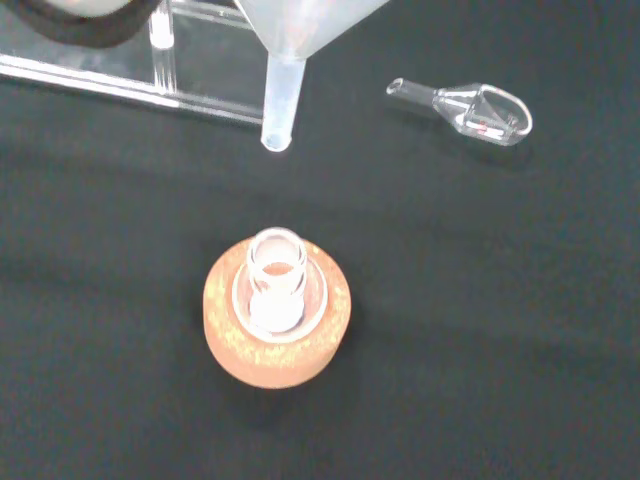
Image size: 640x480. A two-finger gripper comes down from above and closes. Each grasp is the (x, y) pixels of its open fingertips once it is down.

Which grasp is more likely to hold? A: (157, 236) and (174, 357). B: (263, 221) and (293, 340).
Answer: B

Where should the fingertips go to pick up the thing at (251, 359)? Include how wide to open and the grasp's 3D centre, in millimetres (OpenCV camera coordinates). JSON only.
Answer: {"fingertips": [[193, 252], [372, 269]], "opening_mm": 89, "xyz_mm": [-19, 10, 303]}

